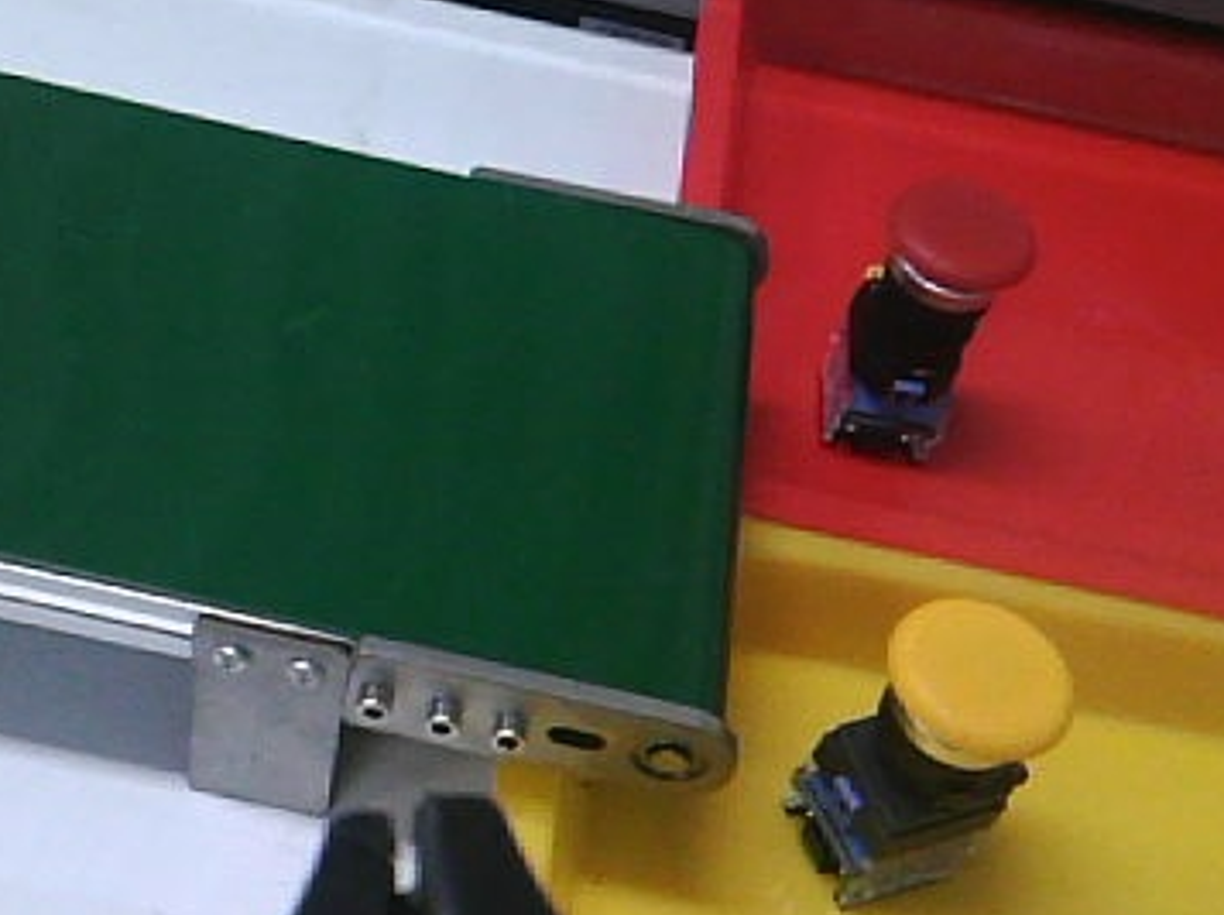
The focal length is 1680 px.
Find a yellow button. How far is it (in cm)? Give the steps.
Location: (982, 680)
Opposite edges: (893, 683), (1071, 683)
Size in the image = 1071 - 893 = 178 px
Actual size ≈ 3.6 cm
Distance from the camera = focal length × actual size / size in the image = 1680 × 3.6 / 178 = 34.0 cm
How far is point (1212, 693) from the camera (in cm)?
42.4
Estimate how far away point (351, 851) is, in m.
0.108
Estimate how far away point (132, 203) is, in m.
0.414
